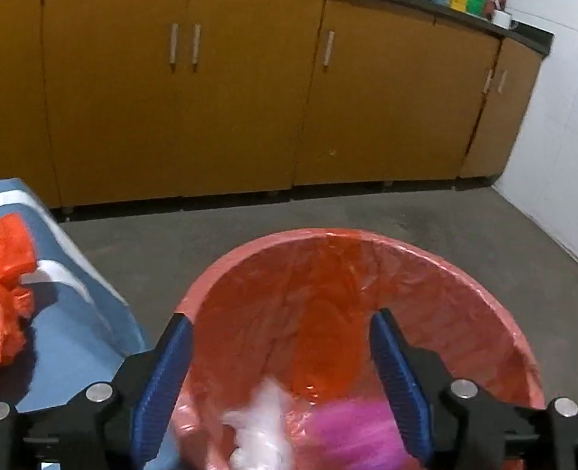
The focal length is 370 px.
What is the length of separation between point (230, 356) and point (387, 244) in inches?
7.01

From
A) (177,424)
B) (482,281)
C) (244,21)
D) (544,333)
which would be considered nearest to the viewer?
(177,424)

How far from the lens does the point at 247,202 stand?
1.258m

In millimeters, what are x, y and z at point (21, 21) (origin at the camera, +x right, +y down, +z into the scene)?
(-655, -519, 609)

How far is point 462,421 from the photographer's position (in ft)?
0.214

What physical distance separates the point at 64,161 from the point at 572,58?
6.465 feet

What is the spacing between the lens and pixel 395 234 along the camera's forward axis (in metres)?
1.236

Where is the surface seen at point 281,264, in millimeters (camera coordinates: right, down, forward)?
(-6, 26, 329)

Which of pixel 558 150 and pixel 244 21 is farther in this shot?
pixel 558 150

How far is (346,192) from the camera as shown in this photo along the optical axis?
1.410 metres

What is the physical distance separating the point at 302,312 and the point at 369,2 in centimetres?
95.6

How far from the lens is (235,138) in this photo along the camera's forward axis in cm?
105.5

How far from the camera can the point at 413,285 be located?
0.343 m

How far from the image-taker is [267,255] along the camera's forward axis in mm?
314

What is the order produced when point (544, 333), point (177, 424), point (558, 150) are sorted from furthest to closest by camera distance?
point (558, 150) → point (544, 333) → point (177, 424)

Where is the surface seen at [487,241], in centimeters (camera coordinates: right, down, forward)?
(77.1, 3.1, 128.6)

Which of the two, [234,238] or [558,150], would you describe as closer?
[234,238]

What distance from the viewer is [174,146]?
100.2 centimetres

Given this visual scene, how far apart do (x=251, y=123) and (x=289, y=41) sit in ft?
0.871

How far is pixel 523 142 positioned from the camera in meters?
1.471

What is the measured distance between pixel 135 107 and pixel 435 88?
1000 millimetres

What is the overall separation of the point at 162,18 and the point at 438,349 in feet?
2.973
